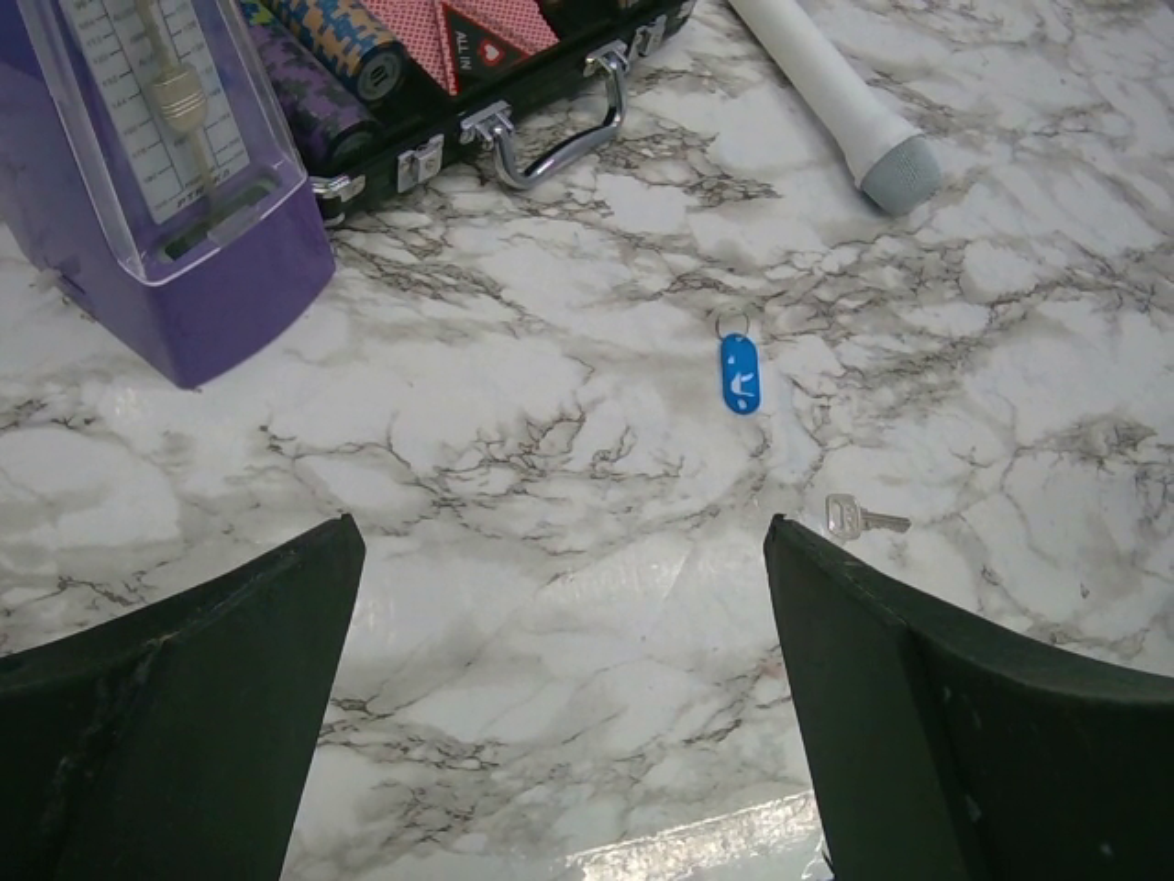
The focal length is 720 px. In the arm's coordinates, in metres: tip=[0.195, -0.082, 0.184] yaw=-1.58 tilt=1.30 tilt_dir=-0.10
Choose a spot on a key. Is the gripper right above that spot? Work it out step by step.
Key: pixel (863, 520)
Going straight down, the gripper lands at: (455, 653)
Offset right in the picture ≈ 0.215 m
Offset up in the picture ≈ 0.078 m
Picture right, in the arm's axes = (cos(yaw), sin(yaw)) = (cos(-1.58), sin(-1.58)) = (-0.009, -1.000)
Picture up, in the arm's axes = (-sin(yaw), cos(yaw)) = (1.000, -0.009)
Move = offset right × picture right + offset up × picture up = 0.215 × (-0.009, -1.000) + 0.078 × (1.000, -0.009) = (0.076, -0.216) m
New position = tip + move = (0.195, -0.082) + (0.076, -0.216) = (0.271, -0.298) m
Distance to move = √(0.076² + (-0.216)²) = 0.229 m
Lined up (within 0.02 m)? 0.229 ≥ 0.02, so no
